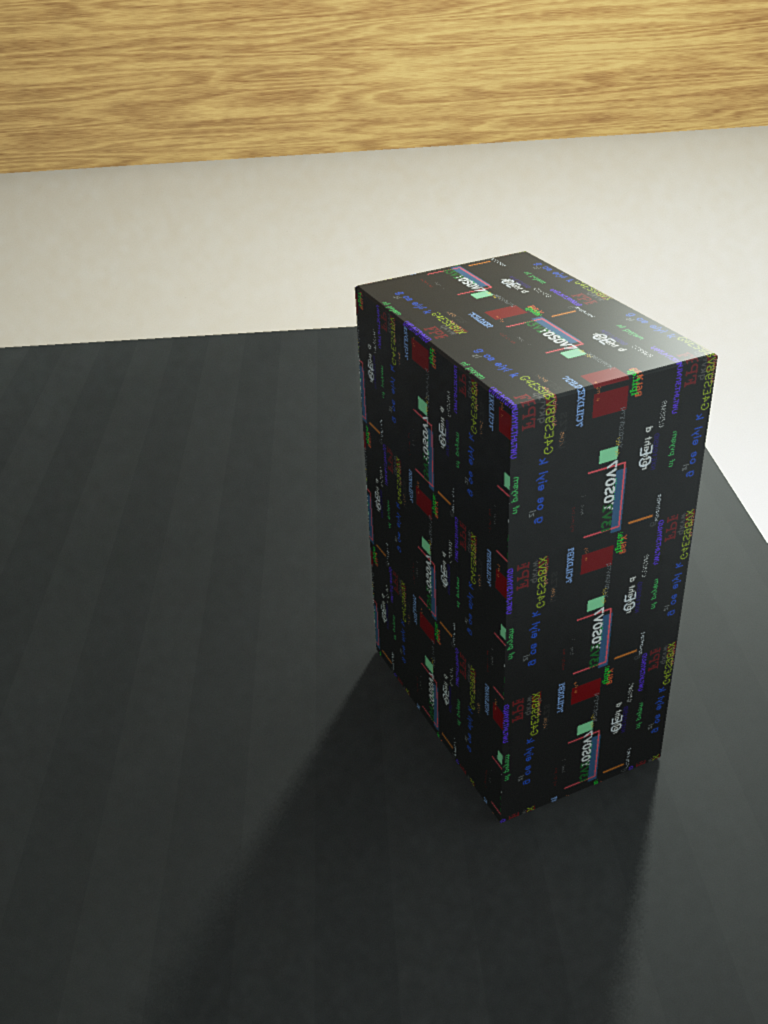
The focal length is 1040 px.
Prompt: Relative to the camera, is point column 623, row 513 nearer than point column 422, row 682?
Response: Yes.

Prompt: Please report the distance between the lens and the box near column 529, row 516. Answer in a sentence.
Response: Seen from the camera, the box near column 529, row 516 lies at a depth of 0.291 m.

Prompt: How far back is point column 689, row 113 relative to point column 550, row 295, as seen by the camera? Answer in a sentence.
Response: Point column 689, row 113 is farther from the camera than point column 550, row 295 by 3.265 m.

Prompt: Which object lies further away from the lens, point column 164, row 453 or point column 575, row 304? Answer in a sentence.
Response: Between point column 164, row 453 and point column 575, row 304, the greater distance from the camera belongs to point column 164, row 453.

